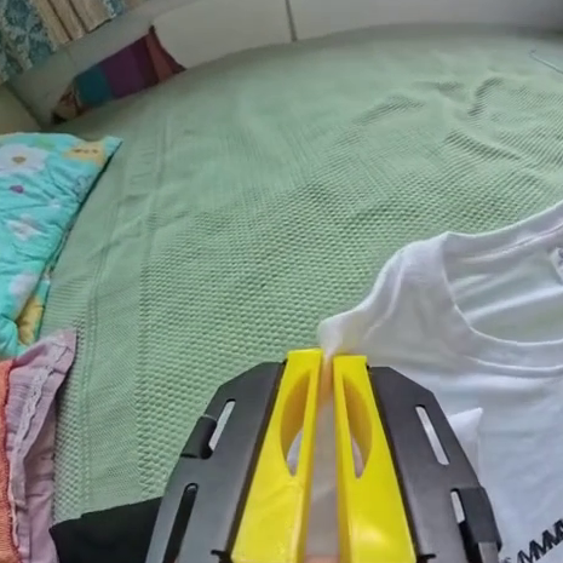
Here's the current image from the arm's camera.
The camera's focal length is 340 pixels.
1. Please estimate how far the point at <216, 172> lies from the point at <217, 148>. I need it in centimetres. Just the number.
7.9
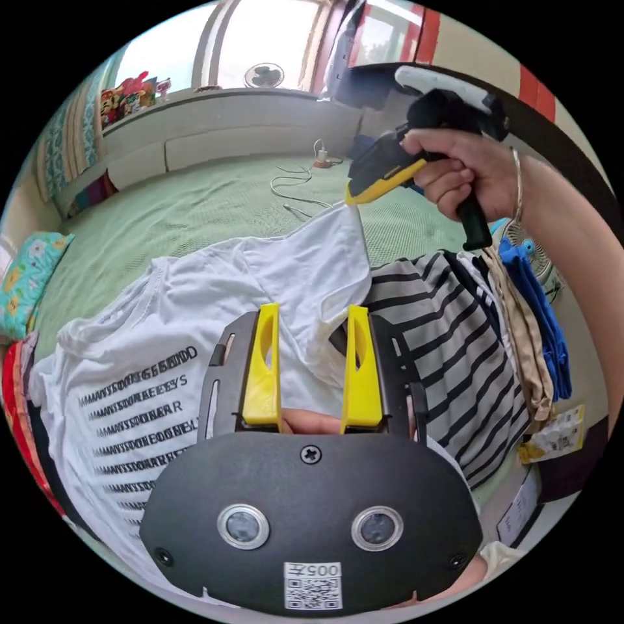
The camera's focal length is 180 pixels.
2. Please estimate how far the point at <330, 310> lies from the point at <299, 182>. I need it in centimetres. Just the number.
63.6
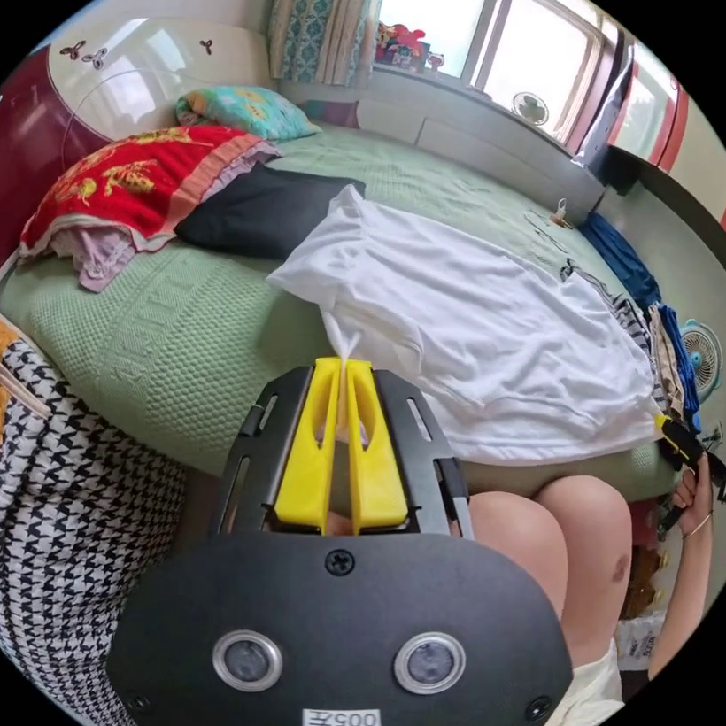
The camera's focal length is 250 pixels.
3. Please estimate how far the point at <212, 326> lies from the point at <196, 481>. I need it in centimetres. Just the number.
50.3
